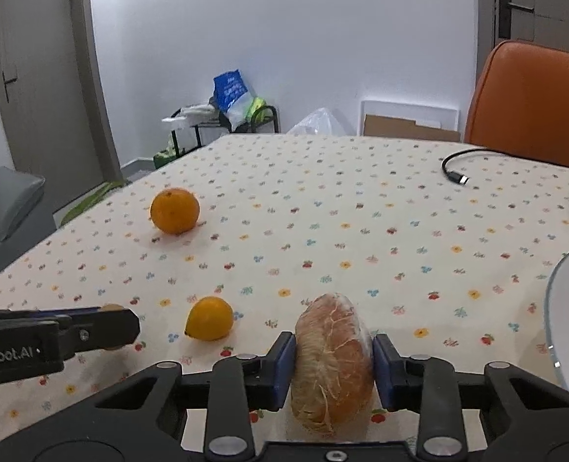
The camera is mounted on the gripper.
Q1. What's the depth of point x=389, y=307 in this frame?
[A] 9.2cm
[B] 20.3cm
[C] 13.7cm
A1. B

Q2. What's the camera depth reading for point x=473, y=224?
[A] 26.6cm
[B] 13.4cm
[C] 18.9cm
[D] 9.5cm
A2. A

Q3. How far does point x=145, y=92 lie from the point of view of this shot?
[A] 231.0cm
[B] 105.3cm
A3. A

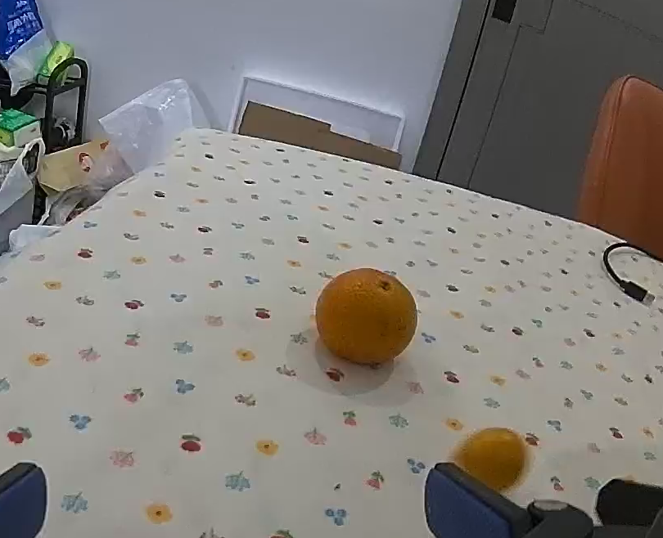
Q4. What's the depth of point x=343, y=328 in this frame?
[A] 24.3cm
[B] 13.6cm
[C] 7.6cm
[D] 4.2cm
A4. A

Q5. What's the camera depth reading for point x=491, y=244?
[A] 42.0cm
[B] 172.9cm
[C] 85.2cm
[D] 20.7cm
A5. A

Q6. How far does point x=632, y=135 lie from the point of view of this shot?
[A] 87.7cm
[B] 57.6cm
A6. B

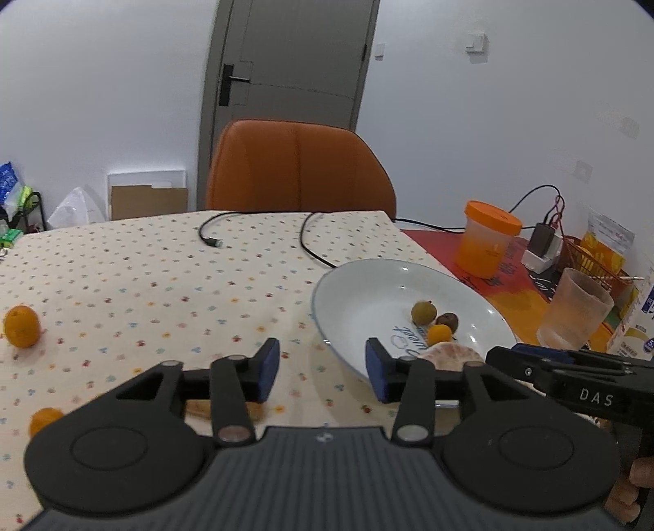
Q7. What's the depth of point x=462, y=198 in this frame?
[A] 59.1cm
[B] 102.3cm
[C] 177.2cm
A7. B

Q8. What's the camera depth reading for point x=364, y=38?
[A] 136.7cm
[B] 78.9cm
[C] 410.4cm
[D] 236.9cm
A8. A

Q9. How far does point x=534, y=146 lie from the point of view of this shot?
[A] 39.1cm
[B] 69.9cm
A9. B

